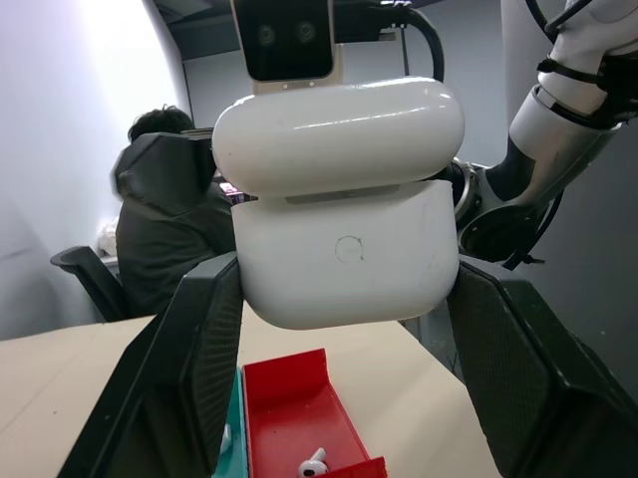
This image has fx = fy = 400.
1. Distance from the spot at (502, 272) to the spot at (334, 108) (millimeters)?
48
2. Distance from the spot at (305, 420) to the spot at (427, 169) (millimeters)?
326
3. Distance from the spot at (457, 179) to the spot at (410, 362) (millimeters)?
226
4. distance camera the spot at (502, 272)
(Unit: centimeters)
8.1
